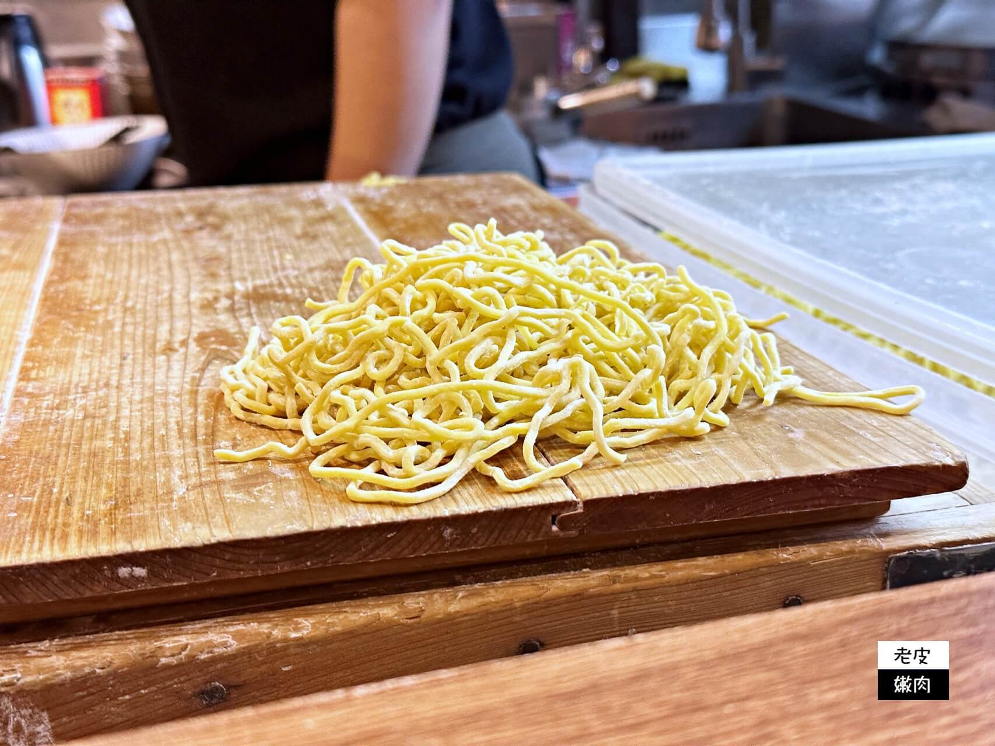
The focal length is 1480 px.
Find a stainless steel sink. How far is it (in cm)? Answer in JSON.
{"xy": [748, 125], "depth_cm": 189.4}
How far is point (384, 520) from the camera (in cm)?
60.4
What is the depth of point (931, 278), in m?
0.836
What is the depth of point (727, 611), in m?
0.642
